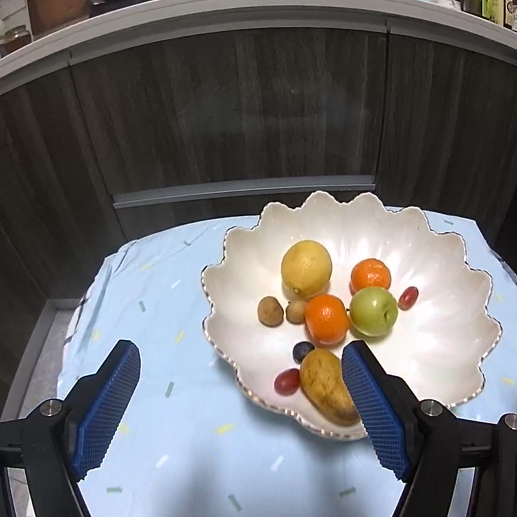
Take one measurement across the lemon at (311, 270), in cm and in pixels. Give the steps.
True span ≈ 5.2 cm
Opposite edges: (281, 270), (332, 270)
Apparent span = 332 - 281 = 51 px
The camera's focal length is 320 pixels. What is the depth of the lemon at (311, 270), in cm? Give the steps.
Distance from the camera = focal length × true span / apparent span = 320 × 5.2 / 51 = 32.6 cm
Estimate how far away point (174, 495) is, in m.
0.200
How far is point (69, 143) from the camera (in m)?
0.564
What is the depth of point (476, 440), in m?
0.057
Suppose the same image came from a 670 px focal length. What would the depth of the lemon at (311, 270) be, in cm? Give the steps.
Distance from the camera = focal length × true span / apparent span = 670 × 5.2 / 51 = 68.3 cm
